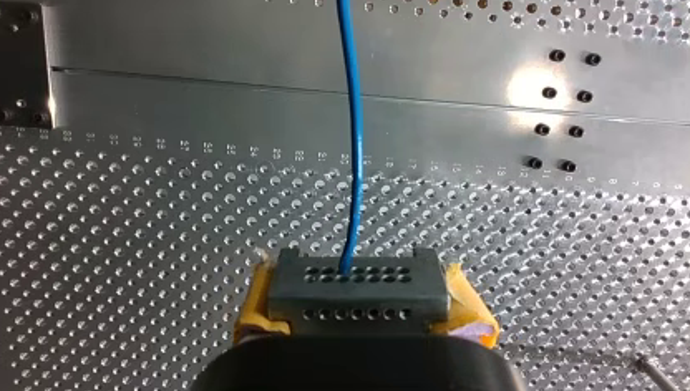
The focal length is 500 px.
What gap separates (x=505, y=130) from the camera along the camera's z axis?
1.422 ft

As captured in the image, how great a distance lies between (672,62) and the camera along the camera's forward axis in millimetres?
417

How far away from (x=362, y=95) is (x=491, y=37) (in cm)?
11.5

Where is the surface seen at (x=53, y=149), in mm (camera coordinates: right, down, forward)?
(-253, -39, 439)

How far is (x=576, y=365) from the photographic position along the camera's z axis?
500 millimetres

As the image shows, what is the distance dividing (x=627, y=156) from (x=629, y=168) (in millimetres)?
11

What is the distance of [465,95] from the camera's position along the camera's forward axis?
425mm

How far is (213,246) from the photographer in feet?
1.521

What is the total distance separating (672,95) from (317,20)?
0.305 metres

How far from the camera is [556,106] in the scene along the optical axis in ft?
1.404

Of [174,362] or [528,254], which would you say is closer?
[528,254]

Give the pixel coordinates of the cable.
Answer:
[355,148]

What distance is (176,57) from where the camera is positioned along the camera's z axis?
0.418 m

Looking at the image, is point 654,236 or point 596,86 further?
point 654,236

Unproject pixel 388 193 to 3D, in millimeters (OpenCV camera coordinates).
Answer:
(40, -2, 450)

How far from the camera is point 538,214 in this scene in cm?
45.5

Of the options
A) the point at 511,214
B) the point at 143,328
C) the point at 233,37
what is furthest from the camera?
the point at 143,328

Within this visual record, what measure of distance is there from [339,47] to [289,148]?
9.5 cm
